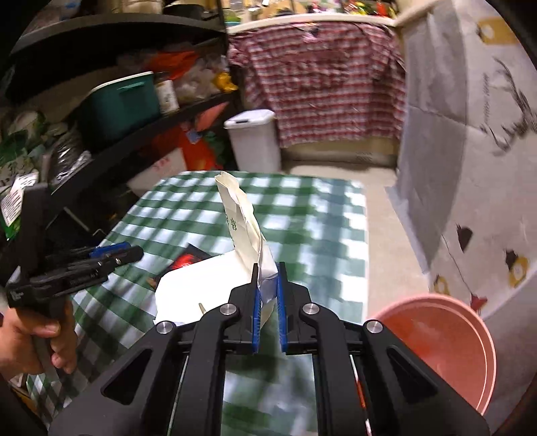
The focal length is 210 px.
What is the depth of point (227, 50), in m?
0.74
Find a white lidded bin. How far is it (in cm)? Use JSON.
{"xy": [253, 139], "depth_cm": 82.9}
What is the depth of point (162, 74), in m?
0.46
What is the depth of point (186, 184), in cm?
45.0
